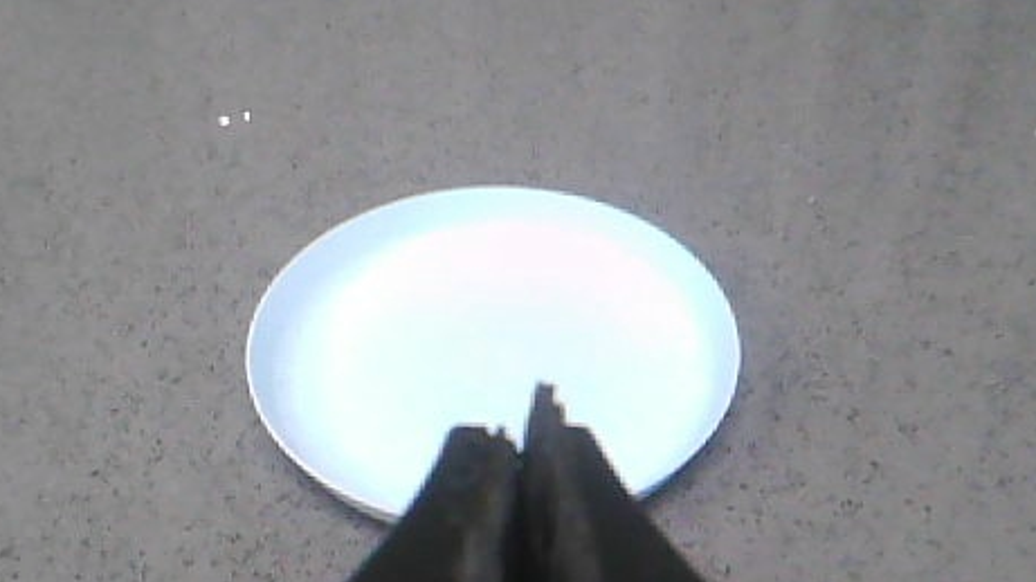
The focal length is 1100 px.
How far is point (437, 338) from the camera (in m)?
0.443
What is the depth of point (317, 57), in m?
0.622
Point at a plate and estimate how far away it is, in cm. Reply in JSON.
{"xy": [416, 324], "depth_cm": 45.0}
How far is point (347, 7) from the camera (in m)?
0.673
